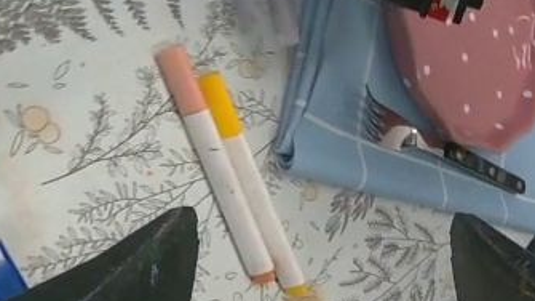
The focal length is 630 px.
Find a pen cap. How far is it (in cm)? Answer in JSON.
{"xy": [214, 85], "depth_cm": 28.5}
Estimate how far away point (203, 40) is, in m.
0.292
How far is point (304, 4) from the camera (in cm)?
33.4
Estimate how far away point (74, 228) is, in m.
0.250
